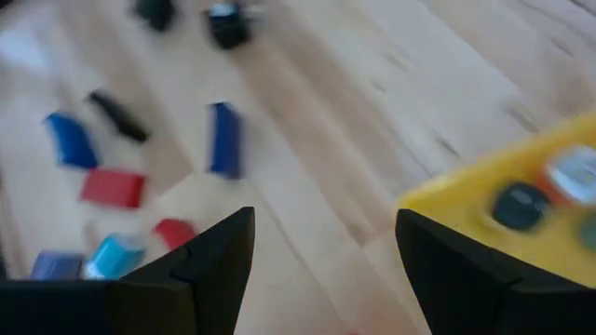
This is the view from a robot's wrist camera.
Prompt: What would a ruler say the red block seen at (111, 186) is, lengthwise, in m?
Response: 0.062 meters.

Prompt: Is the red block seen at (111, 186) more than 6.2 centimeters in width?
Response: No.

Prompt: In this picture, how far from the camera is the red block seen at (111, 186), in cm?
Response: 29.2 centimeters.

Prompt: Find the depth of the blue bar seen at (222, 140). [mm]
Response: 254 millimeters.

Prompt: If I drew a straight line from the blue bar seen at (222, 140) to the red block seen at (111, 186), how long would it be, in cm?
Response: 13.0 centimeters.

